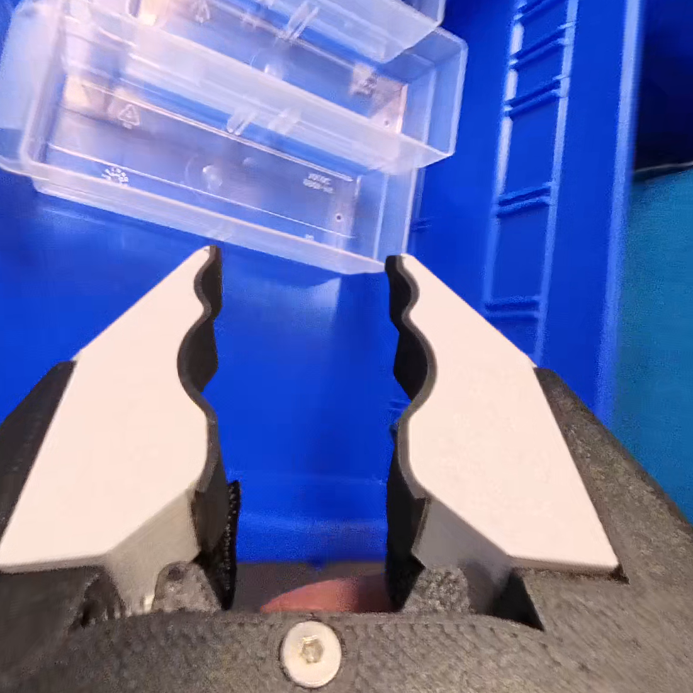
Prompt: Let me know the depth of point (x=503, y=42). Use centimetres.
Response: Measured from the camera, point (x=503, y=42) is 23.3 cm away.

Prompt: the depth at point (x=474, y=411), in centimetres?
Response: Point (x=474, y=411) appears at a camera distance of 8.7 cm.

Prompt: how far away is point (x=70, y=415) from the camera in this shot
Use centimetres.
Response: From where the picture was taken, point (x=70, y=415) is about 8.0 cm away.

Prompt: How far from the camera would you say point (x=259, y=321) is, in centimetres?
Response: Looking through the camera, point (x=259, y=321) is about 22.2 cm away.

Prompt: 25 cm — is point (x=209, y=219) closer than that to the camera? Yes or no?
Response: yes

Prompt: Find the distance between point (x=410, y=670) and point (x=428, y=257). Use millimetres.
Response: The vector from point (x=410, y=670) to point (x=428, y=257) has a length of 216 mm.

